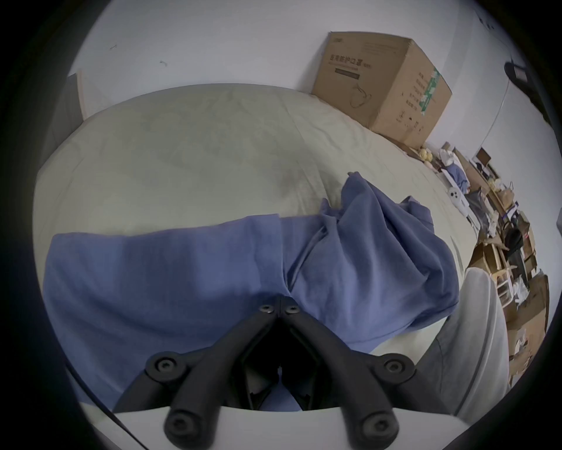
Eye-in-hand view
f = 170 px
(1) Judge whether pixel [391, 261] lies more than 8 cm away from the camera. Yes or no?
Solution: Yes
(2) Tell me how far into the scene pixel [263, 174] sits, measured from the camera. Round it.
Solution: 21 cm
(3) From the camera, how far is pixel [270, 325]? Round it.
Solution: 8 cm
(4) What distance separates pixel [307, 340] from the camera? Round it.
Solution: 6 cm
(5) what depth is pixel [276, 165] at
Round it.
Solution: 23 cm
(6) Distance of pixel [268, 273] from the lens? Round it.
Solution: 12 cm
